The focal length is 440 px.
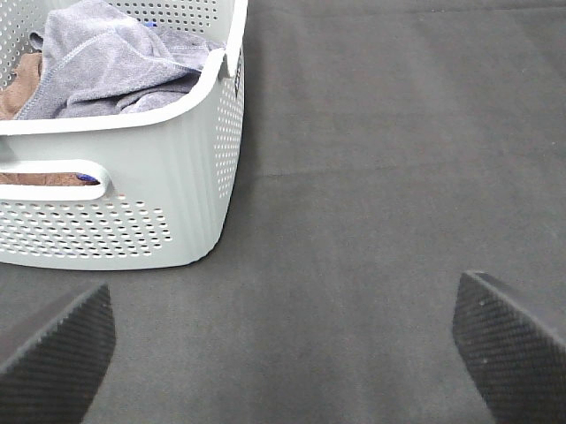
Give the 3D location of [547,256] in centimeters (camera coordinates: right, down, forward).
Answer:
(25.2, 6.0, 41.6)

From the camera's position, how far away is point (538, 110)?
544 millimetres

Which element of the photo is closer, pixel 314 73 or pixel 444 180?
pixel 444 180

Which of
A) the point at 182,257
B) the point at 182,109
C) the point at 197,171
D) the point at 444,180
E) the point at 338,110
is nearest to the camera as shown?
the point at 182,109

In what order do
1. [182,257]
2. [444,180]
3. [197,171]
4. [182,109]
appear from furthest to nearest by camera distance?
[444,180] → [182,257] → [197,171] → [182,109]

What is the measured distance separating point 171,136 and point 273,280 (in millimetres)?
186

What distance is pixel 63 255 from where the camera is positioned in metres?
0.372

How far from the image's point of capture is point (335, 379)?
346 mm

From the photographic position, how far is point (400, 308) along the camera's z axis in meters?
0.382

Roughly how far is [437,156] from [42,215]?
1.292 feet

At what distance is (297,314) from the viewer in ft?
1.241

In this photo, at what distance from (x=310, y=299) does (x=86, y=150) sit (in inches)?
8.81

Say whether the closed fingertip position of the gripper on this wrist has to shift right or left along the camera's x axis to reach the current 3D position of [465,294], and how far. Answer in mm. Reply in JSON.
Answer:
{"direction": "right", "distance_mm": 49}

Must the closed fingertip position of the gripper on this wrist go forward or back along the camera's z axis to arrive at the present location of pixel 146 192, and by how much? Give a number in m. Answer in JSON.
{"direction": "forward", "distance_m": 0.183}

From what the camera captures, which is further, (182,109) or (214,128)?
(214,128)

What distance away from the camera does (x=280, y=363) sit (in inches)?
13.88

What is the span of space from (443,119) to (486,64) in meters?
0.143

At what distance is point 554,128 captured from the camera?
0.525m

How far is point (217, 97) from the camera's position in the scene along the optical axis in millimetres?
316

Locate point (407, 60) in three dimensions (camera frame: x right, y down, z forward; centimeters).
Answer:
(17.5, -18.4, 60.9)

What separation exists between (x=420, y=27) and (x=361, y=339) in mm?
495

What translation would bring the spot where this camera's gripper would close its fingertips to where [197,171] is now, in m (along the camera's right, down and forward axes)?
(-0.059, -0.047, 0.189)

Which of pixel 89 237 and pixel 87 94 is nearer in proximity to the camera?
pixel 89 237

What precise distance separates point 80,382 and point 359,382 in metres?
0.285

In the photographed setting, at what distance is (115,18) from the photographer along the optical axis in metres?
0.479

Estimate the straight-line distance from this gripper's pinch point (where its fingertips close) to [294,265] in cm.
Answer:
28.9

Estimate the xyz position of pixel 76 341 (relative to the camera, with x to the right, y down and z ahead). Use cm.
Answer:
(-4.7, 3.4, 10.1)
